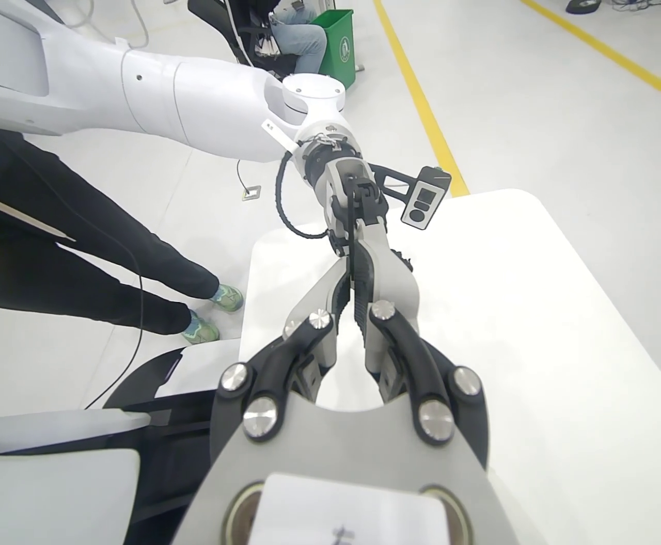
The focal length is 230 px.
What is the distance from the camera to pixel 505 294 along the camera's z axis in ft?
1.258

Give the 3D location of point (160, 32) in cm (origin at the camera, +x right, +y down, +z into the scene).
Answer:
(-249.9, -293.7, 301.8)

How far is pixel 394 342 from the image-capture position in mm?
77

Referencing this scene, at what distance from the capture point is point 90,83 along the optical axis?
238 millimetres

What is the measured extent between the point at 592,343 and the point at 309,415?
1.503ft

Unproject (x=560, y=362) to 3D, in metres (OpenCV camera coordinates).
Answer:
(0.298, 0.152, 0.327)

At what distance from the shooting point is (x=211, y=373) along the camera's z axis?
0.683 m

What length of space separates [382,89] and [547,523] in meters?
2.458

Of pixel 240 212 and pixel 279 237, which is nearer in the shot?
pixel 279 237

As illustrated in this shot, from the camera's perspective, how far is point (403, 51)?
2.241m

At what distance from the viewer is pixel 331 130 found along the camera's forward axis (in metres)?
0.241

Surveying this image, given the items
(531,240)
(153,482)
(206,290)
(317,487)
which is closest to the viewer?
(317,487)

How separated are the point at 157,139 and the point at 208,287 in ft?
6.380

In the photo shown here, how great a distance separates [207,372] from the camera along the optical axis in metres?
0.687

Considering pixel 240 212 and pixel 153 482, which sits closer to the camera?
pixel 153 482

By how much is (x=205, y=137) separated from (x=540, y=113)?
2.146 m

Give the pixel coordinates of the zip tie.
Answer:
[352,243]

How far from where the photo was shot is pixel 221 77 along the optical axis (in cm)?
23.7
